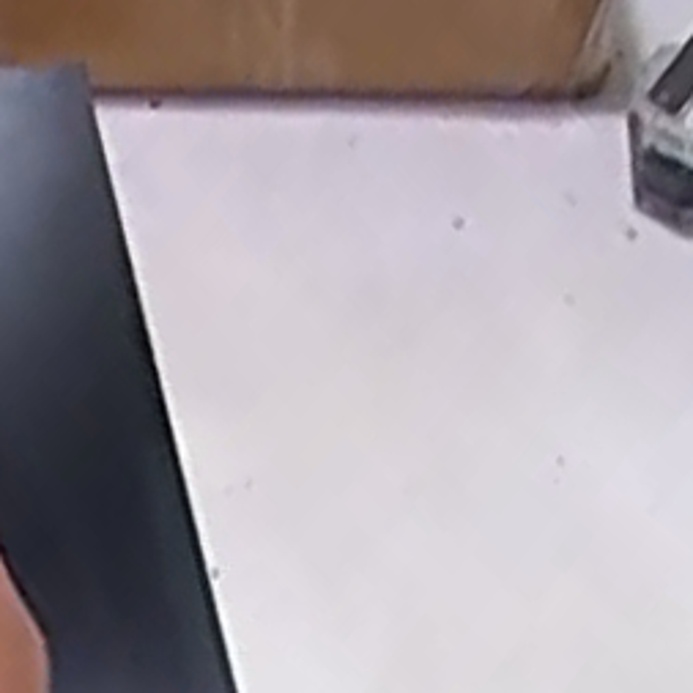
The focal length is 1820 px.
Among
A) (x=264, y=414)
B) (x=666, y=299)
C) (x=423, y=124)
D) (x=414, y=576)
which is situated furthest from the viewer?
(x=423, y=124)

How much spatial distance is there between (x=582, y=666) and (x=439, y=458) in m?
0.115

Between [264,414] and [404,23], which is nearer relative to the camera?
[264,414]

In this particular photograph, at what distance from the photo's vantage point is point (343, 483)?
27.07 inches

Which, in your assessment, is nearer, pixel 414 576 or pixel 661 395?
pixel 414 576

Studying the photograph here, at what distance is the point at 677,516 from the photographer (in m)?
0.680

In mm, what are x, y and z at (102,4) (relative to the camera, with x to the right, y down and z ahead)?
(-117, -164, 869)

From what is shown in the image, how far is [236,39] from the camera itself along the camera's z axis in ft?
2.840

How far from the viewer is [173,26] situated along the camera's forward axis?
34.14 inches

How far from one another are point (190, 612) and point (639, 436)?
0.946 feet

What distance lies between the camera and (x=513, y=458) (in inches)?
27.64

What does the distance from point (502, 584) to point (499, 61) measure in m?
0.340

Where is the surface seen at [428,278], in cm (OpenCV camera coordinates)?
(3.6, -3.0, 79.3)

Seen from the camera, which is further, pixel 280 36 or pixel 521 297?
pixel 280 36

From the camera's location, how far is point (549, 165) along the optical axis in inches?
34.49

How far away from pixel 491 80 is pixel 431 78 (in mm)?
30

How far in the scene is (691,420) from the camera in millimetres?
722

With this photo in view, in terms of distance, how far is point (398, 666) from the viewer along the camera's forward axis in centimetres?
62.2

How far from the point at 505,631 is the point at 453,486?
0.247 feet

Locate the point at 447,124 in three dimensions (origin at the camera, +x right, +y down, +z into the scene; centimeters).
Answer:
(5.0, -11.0, 90.5)

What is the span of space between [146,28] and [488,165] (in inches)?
6.98

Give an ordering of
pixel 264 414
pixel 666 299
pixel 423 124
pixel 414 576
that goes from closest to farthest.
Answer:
pixel 414 576
pixel 264 414
pixel 666 299
pixel 423 124

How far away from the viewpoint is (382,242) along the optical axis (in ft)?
2.676
